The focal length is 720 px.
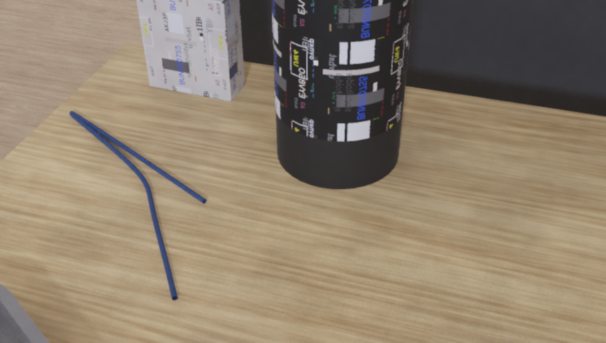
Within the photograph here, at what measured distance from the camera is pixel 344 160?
18.72 inches

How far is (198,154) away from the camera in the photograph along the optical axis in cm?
52.3

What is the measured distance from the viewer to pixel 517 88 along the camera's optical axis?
707 millimetres

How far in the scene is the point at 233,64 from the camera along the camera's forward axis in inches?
22.30

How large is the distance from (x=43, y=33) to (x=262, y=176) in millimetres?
2166

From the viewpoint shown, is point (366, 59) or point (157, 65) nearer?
point (366, 59)

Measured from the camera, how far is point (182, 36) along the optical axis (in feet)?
1.826

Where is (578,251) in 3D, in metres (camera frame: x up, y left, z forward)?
(-0.049, -0.168, 0.442)

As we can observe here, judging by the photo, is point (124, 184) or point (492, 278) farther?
point (124, 184)

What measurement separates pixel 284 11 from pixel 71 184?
0.632 feet

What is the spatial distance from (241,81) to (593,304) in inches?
12.51

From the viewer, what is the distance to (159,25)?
558 millimetres

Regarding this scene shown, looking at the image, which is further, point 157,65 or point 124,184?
point 157,65

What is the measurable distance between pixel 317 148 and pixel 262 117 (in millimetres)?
101

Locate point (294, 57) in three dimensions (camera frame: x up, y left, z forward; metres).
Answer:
(0.070, 0.005, 0.442)

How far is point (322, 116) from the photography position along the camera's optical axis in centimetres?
45.6

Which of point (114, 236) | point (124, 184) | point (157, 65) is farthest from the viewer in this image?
point (157, 65)

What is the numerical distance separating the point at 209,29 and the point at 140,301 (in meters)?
0.225

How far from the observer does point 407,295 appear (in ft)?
1.359

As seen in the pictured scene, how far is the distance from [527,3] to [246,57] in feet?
0.964

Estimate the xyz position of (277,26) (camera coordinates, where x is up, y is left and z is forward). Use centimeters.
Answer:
(8.9, 1.6, 44.5)

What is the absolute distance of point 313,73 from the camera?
0.440 meters

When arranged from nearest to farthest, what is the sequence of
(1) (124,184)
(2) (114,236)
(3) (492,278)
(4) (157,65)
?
(3) (492,278) → (2) (114,236) → (1) (124,184) → (4) (157,65)
